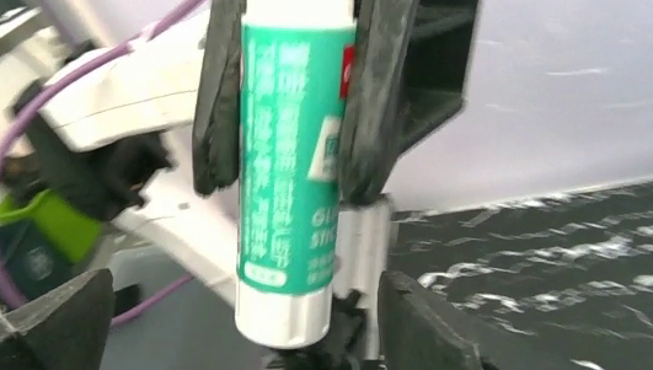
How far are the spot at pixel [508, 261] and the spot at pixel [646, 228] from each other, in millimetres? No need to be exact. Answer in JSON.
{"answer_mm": 149}

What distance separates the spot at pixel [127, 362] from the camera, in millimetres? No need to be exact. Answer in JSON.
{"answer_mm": 759}

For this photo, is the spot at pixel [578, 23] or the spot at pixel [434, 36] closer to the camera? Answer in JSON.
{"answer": "spot at pixel [434, 36]"}

